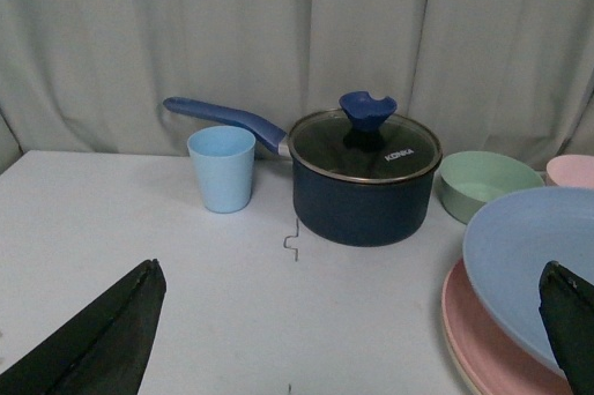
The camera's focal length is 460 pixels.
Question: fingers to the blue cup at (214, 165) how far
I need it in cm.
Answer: 41.7 centimetres

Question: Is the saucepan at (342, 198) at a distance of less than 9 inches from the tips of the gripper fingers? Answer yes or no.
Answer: no

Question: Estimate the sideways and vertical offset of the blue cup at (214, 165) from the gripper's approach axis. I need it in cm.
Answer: 10.2 centimetres left; 18.1 centimetres down

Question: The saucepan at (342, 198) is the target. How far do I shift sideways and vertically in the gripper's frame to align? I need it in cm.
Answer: 3.5 centimetres right; 19.4 centimetres down

